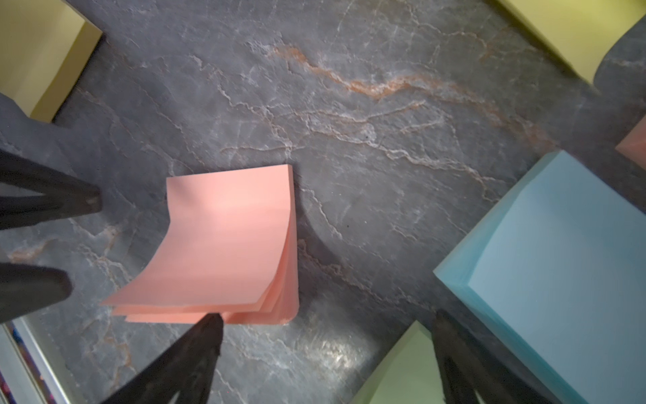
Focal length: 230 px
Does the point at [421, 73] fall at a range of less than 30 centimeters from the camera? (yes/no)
yes
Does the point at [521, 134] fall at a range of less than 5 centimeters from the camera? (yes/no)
no
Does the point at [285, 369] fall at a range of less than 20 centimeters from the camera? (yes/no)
yes
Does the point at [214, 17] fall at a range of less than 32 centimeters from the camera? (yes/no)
yes
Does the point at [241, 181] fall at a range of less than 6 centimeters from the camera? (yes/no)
no
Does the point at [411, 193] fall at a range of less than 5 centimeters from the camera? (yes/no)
no
